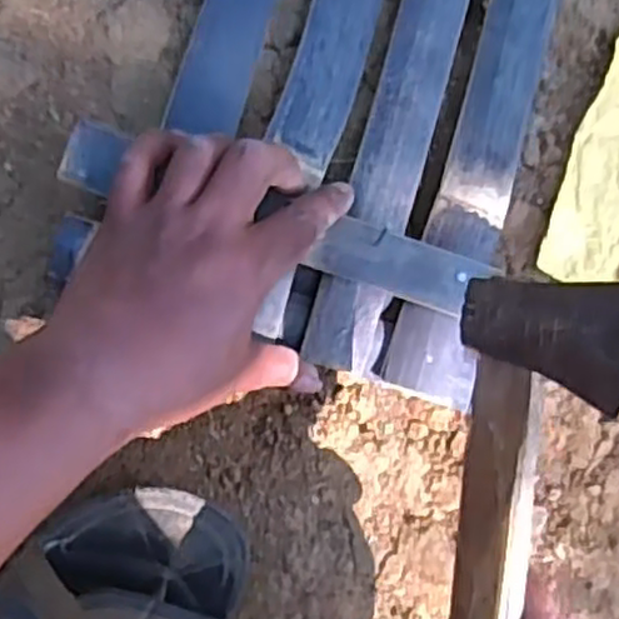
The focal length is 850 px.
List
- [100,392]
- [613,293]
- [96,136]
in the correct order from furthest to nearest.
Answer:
[96,136], [100,392], [613,293]

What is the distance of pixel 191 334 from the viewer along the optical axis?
1.152 ft

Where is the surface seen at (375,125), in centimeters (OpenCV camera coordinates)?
(3.3, -9.4, 44.0)

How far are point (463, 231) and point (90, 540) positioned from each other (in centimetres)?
24.3

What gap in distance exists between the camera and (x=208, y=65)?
43.0 cm

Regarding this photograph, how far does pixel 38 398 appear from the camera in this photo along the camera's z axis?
0.31 m

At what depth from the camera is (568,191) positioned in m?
0.46

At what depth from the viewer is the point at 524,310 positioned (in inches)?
13.08

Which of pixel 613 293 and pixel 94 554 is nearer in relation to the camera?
pixel 613 293

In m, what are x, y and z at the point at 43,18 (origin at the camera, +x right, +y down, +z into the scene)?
(-0.139, -0.151, 0.441)

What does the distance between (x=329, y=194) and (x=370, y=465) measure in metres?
0.14

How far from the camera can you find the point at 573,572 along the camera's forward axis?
1.498 feet

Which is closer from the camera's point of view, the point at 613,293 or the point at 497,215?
the point at 613,293

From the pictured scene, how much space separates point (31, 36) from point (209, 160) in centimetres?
13.9

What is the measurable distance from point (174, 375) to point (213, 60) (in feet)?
0.56

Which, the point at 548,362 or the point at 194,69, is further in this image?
the point at 194,69

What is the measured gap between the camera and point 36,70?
44.0 cm

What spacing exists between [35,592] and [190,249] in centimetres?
18.3

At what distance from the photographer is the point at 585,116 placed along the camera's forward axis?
47.2 cm

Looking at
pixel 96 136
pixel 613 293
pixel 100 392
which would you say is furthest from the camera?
pixel 96 136

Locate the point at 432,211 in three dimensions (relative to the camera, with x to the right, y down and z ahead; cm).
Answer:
(6.2, -5.0, 44.1)

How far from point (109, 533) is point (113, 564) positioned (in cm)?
1.6

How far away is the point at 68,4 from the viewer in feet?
1.46
